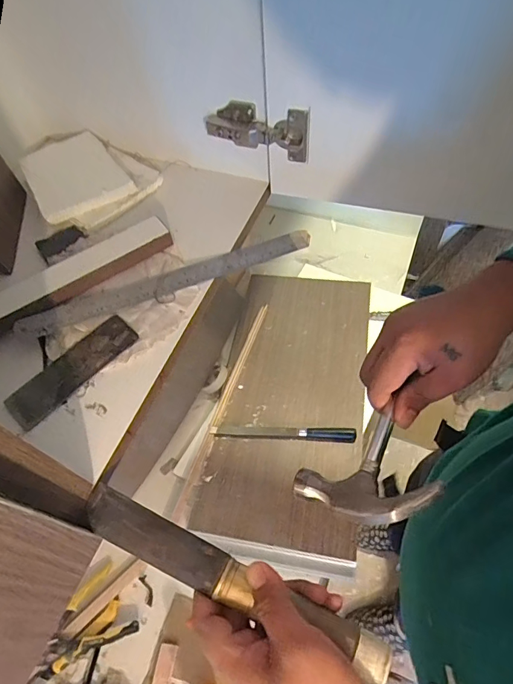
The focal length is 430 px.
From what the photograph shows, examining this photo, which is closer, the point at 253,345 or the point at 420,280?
the point at 253,345

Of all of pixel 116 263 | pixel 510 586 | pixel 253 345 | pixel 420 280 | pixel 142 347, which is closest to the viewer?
pixel 510 586

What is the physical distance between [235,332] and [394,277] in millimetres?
495

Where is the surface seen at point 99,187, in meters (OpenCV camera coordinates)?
(-0.194, -0.192, 0.527)

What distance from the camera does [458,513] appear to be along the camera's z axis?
0.306 metres

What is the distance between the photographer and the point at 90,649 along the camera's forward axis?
79.7 cm

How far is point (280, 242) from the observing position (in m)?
0.506

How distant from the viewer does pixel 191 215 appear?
66.9 cm

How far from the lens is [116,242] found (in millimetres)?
479

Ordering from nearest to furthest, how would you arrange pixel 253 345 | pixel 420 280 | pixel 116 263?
pixel 116 263
pixel 253 345
pixel 420 280

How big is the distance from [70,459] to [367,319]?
2.901ft

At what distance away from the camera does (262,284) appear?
3.972 ft

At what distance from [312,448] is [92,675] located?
594 mm

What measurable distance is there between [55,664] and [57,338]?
2.316 ft

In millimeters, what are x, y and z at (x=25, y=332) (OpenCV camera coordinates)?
(-234, -9, 431)

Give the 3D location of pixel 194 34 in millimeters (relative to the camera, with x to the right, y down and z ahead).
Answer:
(-67, -334, 462)

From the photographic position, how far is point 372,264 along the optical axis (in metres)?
1.246

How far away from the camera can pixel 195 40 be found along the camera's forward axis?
1.528 feet

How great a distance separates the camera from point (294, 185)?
21.14 inches

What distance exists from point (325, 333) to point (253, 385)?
231 mm

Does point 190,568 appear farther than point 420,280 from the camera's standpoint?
No

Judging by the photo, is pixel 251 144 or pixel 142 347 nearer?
pixel 142 347

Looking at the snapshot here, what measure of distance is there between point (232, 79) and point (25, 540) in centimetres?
47.8
